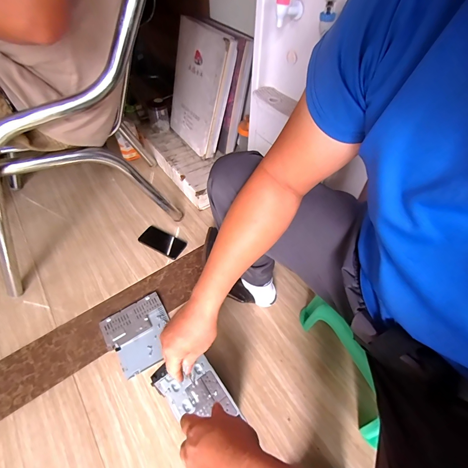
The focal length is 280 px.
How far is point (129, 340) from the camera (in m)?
0.792
